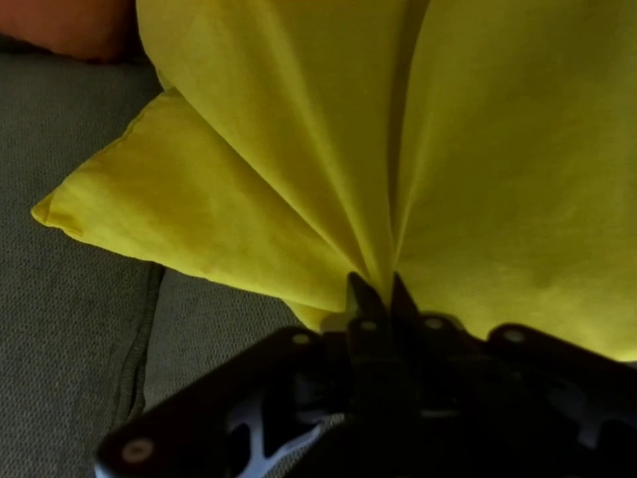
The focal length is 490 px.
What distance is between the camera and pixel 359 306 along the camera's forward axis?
14.5cm

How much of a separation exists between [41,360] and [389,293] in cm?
27.0

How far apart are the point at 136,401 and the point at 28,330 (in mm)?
90

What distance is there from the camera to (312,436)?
0.402ft

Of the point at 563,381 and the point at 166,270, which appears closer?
the point at 563,381

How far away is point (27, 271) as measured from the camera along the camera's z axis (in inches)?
13.44

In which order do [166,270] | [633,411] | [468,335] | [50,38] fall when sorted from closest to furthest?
[633,411] < [468,335] < [166,270] < [50,38]

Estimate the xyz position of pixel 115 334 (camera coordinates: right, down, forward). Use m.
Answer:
(-0.150, 0.071, 0.352)

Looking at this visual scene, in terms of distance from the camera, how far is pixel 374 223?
0.536 ft

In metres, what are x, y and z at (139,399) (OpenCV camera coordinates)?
(-0.131, 0.117, 0.347)

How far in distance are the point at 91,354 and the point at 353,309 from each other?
0.839 feet

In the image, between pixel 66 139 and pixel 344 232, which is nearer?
pixel 344 232

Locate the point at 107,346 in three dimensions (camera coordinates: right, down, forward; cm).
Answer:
(-15.2, 7.8, 34.2)

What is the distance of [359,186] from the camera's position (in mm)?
164

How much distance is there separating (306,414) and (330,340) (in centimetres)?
2.0

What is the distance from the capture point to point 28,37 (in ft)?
1.52

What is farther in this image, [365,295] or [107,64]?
[107,64]

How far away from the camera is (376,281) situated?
0.16 metres

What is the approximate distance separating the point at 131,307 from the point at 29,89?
8.95 inches

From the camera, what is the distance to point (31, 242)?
0.35 meters

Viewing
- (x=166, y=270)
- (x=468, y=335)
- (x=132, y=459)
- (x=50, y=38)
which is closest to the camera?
(x=132, y=459)

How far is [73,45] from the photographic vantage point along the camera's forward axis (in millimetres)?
469
